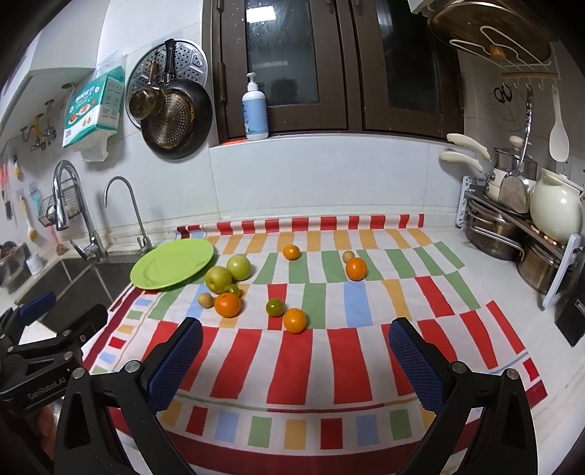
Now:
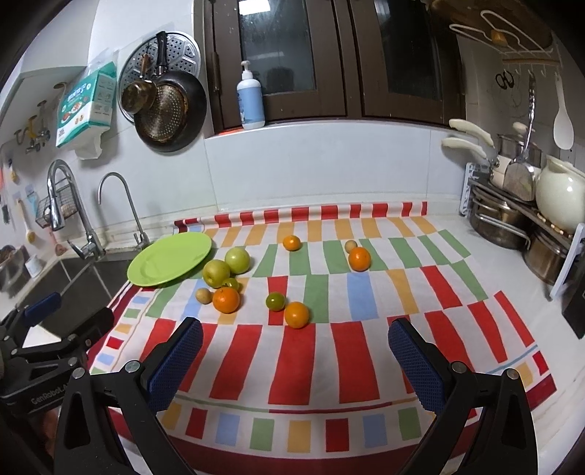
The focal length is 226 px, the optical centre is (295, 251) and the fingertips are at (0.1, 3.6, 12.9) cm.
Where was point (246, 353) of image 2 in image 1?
[246, 355]
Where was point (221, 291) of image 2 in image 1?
[222, 296]
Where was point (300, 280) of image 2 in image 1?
[299, 288]
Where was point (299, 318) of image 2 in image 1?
[297, 324]
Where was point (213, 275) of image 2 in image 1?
[215, 281]
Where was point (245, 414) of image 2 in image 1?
[244, 413]
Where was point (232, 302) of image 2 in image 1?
[234, 307]
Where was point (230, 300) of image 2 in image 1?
[231, 305]
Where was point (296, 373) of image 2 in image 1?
[294, 375]
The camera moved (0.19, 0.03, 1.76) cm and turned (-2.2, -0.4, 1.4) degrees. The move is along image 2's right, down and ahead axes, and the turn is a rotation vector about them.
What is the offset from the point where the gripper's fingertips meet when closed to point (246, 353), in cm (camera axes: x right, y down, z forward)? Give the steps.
In image 1: (246, 355)
Lens distortion: small
Corrected for the turn = (246, 355) rotated by (2.2, 0.4, -1.4) degrees = (251, 346)
Disparity in y = 346 − 353 = -7 px, too small to triangulate
Estimated depth ≈ 26.0 cm
Right of the camera ≈ -6.2 cm
Down from the camera ≈ 12.9 cm
Offset = (right, down, depth) − fingertips = (-6.2, 12.9, 26.0) − (0.1, 3.6, 12.9) = (-6.3, 9.3, 13.1) cm
Between the fingers? no
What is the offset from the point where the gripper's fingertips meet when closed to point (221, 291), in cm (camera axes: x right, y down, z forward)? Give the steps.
In image 1: (222, 296)
Lens distortion: small
Corrected for the turn = (222, 296) rotated by (2.2, 0.4, -1.4) degrees = (225, 289)
Disparity in x = 225 − 221 = 4 px, too small to triangulate
Estimated depth ≈ 31.9 cm
Right of the camera ≈ -11.1 cm
Down from the camera ≈ 5.9 cm
Offset = (right, down, depth) − fingertips = (-11.1, 5.9, 31.9) − (0.1, 3.6, 12.9) = (-11.2, 2.3, 19.0) cm
Between the fingers? no
